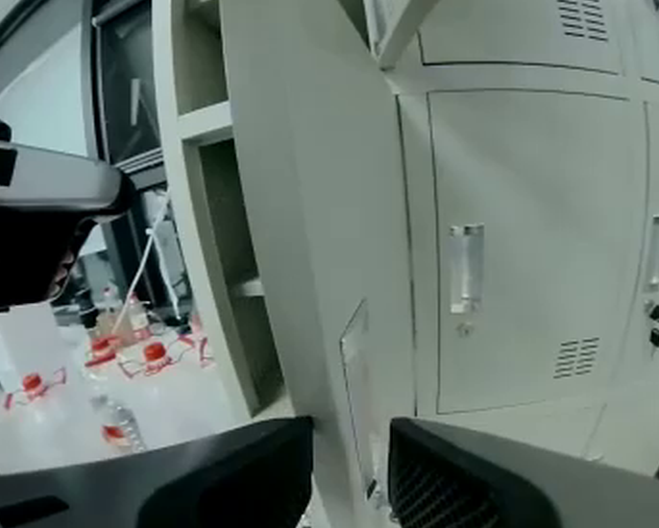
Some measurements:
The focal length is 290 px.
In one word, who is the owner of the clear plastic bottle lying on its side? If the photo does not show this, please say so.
Unknown.

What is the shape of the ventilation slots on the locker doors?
The ventilation slots are thin, elongated horizontal strips.

Which object lies further away from the lens, the point at (477, 240) or the door at (306, 258)? Format: JSON
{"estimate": "point at (477, 240)"}

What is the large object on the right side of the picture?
It is a pale metal locker cabinet.

